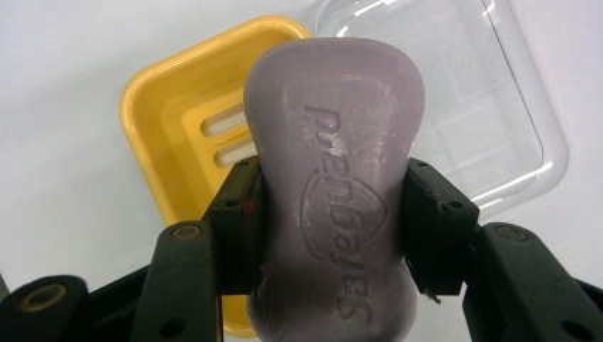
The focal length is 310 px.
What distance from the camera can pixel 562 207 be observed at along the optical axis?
0.556 ft

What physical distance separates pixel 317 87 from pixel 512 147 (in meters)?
0.145

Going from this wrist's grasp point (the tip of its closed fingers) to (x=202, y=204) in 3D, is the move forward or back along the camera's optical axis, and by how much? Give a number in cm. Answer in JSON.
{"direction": "forward", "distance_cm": 4.1}

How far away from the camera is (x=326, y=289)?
0.252ft

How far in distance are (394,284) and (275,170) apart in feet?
0.141

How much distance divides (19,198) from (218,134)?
4.89 inches

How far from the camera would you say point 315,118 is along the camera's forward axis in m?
0.078

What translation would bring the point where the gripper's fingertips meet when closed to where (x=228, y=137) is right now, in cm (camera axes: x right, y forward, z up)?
(-4.8, 4.6, 2.4)

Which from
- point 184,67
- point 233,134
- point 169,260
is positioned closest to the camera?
point 169,260

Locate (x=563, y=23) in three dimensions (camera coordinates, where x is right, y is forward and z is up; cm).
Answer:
(14.3, 16.6, 8.0)

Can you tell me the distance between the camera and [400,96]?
80 mm

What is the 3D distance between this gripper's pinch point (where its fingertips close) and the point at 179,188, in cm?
7.4

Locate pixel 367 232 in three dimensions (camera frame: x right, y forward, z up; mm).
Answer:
(17, 78, -16)

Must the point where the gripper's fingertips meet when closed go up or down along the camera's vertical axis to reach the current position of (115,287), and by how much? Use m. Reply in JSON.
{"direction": "down", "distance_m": 0.018}

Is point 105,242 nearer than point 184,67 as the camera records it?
No

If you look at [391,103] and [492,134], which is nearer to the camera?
[391,103]

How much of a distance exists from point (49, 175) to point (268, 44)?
0.146 meters

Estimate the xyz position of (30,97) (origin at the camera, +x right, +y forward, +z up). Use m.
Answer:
(-0.152, 0.172, 0.041)

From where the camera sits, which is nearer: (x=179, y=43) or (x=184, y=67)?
(x=184, y=67)

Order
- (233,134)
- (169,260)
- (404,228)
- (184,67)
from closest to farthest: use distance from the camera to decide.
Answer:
(169,260) < (404,228) < (184,67) < (233,134)

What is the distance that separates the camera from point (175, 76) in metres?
0.134

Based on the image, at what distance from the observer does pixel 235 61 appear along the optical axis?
0.142 m

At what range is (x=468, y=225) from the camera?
70 mm

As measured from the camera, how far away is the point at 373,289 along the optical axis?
7.6 cm

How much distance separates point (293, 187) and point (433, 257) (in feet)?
0.124

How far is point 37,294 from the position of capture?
55 millimetres

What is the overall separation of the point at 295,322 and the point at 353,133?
0.050m
